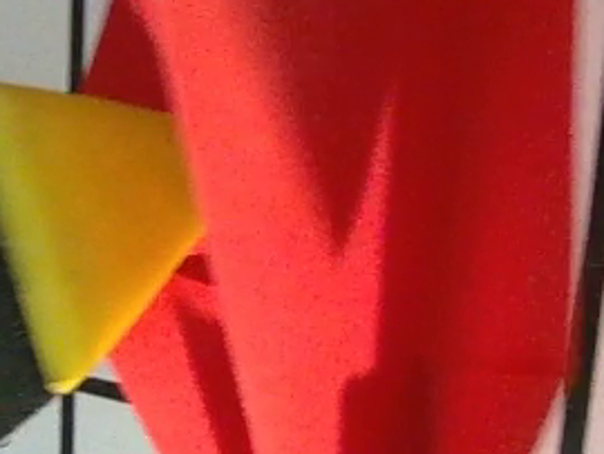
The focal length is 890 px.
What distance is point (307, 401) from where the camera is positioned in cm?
13.5

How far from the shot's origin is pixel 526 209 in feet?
0.45

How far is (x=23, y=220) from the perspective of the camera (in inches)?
3.61

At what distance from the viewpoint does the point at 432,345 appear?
0.14 m

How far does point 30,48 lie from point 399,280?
0.09 m

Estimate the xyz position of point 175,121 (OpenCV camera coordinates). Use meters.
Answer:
(-0.017, -0.014, 0.118)

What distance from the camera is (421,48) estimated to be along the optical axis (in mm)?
132

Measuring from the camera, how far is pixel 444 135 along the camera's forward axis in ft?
0.44

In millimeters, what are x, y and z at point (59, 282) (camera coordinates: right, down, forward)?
(-27, 6, 95)

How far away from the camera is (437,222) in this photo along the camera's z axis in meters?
0.14

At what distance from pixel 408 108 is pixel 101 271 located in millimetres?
54

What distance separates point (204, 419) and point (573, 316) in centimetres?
6.7

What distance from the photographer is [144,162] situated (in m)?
0.11

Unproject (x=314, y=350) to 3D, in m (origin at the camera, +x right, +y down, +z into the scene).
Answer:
(0.002, 0.019, 0.135)

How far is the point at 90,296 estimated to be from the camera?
0.10 meters
